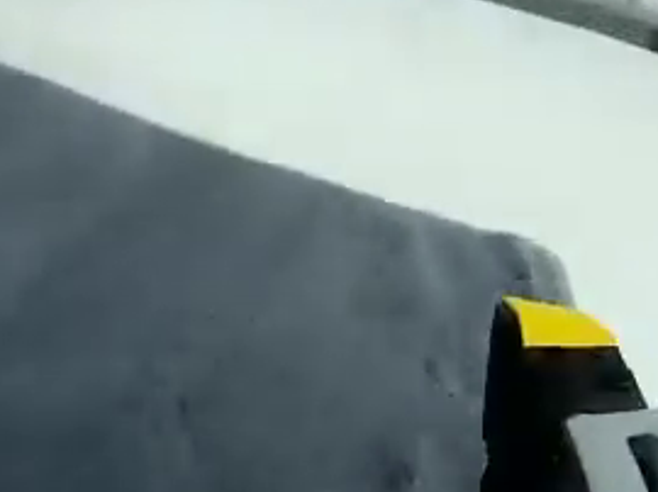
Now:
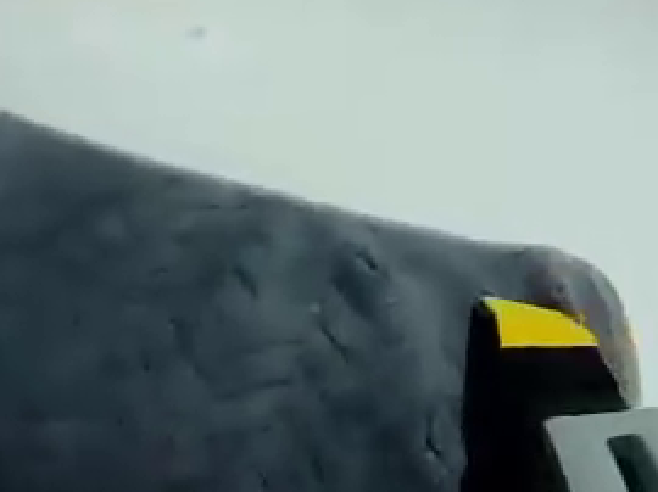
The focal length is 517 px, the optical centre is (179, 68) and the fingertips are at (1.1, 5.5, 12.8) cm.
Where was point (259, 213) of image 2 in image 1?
[300, 196]
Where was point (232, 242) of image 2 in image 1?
[270, 222]
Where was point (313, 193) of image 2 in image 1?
[341, 180]
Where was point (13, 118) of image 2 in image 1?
[98, 104]
